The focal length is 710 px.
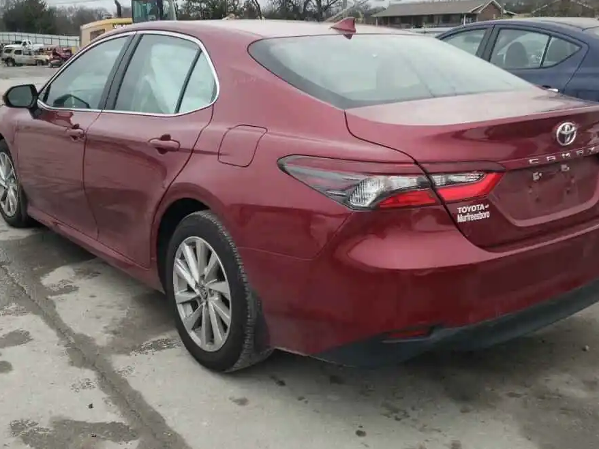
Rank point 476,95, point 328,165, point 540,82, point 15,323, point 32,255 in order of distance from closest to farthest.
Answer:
point 328,165
point 476,95
point 15,323
point 32,255
point 540,82

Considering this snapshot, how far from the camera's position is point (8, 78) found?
37917 mm

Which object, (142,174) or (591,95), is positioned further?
(591,95)

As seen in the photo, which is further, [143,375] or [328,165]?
[143,375]

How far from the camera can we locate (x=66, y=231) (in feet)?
14.6

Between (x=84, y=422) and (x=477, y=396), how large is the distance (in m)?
1.58

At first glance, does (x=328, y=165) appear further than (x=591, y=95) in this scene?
No

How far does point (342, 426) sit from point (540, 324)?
86 centimetres

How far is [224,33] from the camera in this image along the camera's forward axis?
3.31 metres

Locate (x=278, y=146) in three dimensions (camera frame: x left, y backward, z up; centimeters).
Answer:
(8, -269, 30)

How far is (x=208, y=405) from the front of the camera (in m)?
2.94

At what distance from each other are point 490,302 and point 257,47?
4.95ft

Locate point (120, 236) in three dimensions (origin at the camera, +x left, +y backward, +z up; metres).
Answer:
(0.93, -3.75, -0.06)

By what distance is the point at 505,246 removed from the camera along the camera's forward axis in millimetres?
2519

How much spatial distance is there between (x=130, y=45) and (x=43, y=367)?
1786 millimetres

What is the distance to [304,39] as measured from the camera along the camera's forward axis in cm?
331

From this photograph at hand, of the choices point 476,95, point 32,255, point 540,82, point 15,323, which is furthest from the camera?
point 540,82

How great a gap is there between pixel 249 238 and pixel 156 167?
82 cm

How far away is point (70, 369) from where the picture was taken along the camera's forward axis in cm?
327

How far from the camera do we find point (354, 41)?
11.2 ft

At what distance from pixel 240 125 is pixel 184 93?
1.92 feet

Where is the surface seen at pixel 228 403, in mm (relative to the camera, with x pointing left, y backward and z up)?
(289, -2952, -733)

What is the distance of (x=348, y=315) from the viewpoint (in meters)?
2.48
